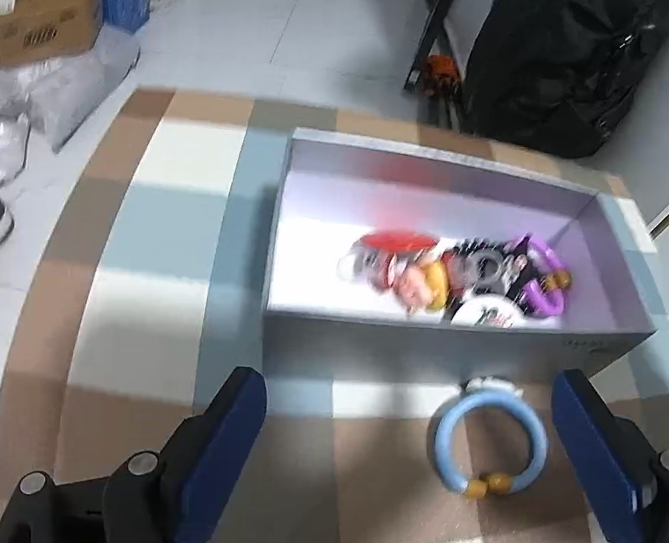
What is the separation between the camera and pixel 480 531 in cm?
16.1

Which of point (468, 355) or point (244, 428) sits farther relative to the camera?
point (468, 355)

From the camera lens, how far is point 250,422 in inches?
3.97

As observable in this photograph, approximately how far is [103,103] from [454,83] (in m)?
0.92

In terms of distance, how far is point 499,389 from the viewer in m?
0.19

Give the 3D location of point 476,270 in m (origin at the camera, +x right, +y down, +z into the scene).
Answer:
(0.077, 0.000, 0.223)

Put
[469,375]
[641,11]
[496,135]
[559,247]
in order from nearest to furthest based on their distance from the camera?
[469,375] → [559,247] → [641,11] → [496,135]

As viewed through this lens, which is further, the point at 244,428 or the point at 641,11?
the point at 641,11

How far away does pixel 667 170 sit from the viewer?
37.7 cm

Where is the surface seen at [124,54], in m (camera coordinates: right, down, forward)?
(-0.563, -0.542, 0.903)

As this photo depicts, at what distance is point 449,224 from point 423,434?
12.2cm

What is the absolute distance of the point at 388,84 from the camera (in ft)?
3.71

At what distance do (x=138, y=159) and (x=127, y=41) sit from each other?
95.9 centimetres

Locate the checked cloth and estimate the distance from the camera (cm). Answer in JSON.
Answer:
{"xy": [144, 224], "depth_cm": 22.5}

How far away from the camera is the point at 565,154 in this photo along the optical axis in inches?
19.12

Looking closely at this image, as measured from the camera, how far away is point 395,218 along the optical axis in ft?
0.79

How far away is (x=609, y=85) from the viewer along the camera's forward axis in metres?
0.39

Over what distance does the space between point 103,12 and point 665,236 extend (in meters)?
1.33

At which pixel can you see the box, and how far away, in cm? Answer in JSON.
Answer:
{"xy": [443, 342], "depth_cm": 16.0}
